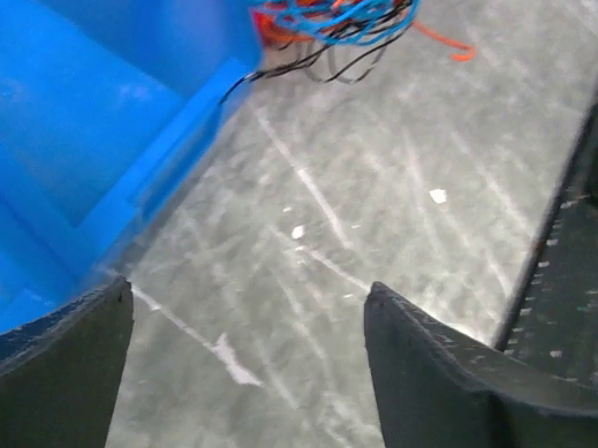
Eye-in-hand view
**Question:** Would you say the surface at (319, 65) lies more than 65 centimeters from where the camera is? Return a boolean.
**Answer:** False

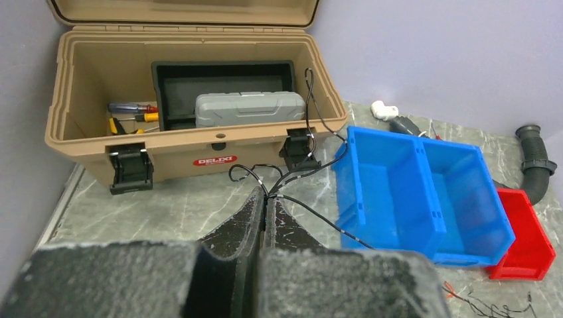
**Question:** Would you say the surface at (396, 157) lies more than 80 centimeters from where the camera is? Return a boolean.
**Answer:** False

